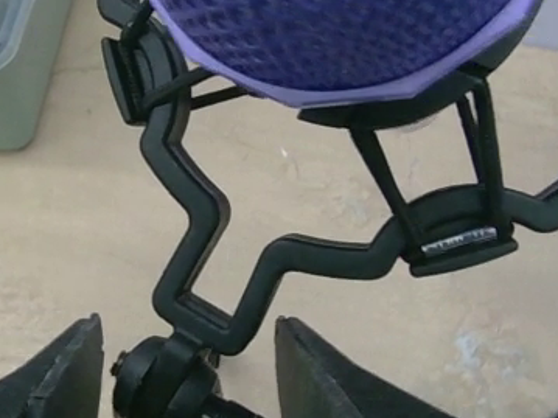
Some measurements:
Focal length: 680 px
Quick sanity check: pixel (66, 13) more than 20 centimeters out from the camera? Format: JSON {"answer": true}
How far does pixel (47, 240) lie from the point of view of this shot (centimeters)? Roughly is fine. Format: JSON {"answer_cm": 43}
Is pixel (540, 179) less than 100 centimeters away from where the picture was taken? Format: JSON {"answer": true}
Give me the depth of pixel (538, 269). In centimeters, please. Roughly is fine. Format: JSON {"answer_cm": 45}
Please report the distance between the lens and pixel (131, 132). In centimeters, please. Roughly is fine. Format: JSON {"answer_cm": 48}
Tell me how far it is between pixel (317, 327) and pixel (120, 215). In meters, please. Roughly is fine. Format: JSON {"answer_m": 0.15}
